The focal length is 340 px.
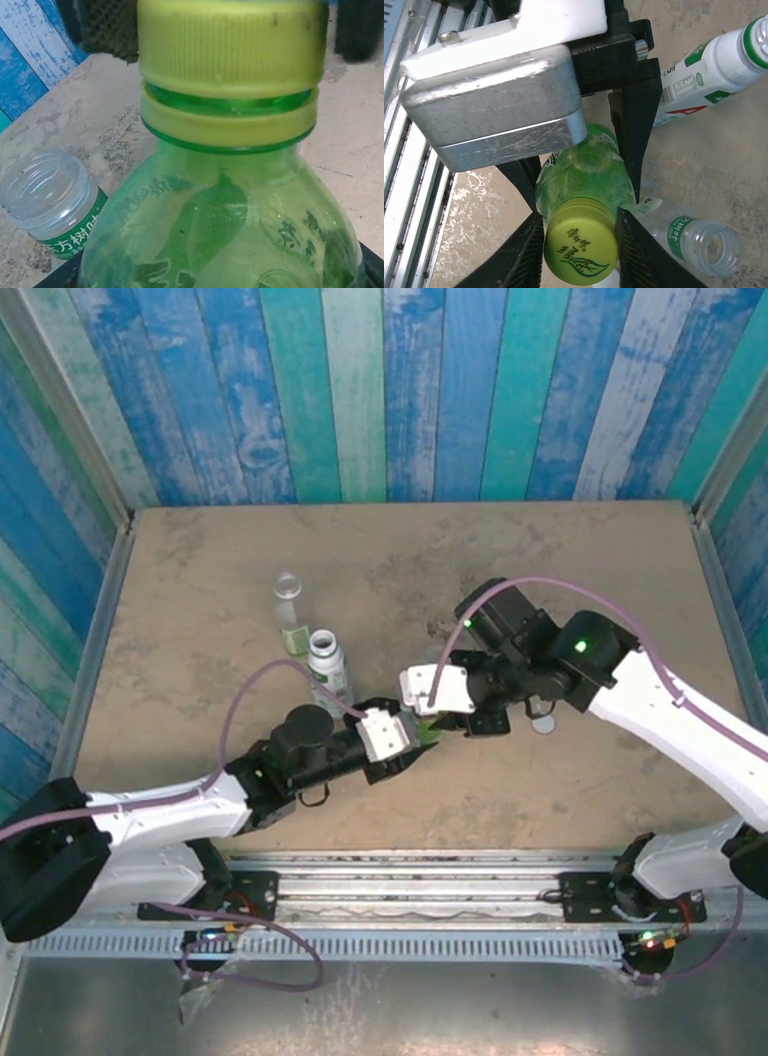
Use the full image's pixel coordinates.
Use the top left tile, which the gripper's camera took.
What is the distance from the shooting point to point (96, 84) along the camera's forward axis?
630 mm

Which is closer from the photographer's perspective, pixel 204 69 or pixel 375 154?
pixel 204 69

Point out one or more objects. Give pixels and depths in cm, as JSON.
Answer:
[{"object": "yellow-green cap", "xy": [230, 41], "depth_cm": 5.3}, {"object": "translucent green bottle", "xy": [220, 251], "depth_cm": 5.6}]

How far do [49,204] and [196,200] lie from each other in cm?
12.3

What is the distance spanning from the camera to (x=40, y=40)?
688 mm

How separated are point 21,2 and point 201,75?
721 millimetres

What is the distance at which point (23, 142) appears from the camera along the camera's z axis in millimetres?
564

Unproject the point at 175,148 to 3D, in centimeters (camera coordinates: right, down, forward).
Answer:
(-0.3, 0.1, 6.6)

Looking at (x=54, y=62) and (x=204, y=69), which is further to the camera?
(x=54, y=62)

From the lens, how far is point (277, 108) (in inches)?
2.34

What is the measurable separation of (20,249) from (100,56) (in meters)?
0.462

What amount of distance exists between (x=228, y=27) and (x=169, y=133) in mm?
22

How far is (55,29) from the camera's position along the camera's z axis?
0.710 metres

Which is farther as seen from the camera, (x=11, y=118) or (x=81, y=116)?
(x=11, y=118)

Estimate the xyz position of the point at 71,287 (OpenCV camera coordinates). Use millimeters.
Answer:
(-23, 28, 70)

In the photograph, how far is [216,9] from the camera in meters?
0.053

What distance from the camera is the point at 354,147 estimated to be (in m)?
0.313

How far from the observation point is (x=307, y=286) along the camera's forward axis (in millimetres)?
56
